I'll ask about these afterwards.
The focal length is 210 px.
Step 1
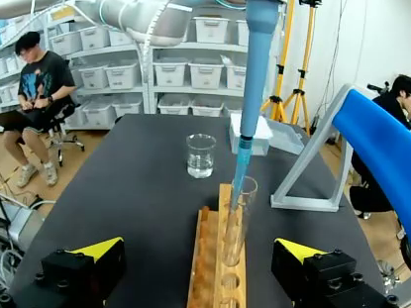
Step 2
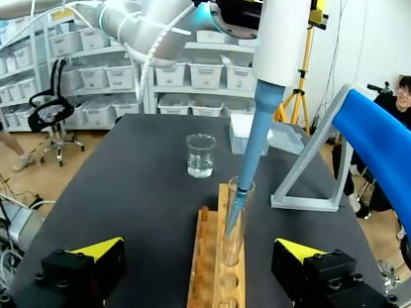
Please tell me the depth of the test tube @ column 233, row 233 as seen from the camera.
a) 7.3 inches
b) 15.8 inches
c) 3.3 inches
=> a
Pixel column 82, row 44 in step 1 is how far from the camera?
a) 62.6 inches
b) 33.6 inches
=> a
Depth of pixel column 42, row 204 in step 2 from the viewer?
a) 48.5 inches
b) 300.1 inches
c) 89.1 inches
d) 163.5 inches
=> a
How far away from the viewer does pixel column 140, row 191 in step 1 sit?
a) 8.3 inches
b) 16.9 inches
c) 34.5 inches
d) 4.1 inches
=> b
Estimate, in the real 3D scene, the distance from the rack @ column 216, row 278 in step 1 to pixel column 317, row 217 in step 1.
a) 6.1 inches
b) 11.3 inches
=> b
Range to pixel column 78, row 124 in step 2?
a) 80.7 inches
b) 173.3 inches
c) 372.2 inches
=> a
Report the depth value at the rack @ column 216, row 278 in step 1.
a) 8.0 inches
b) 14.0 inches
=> a
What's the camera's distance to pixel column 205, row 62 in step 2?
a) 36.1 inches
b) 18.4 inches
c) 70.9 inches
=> c
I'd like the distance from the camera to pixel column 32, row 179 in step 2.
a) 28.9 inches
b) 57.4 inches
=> b
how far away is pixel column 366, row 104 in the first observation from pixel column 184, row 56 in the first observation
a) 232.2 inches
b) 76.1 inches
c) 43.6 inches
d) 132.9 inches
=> b
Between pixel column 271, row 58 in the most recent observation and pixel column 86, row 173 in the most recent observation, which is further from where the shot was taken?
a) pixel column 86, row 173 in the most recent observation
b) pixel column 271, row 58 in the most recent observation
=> a
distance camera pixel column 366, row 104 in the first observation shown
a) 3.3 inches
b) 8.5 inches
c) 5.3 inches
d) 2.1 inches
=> b
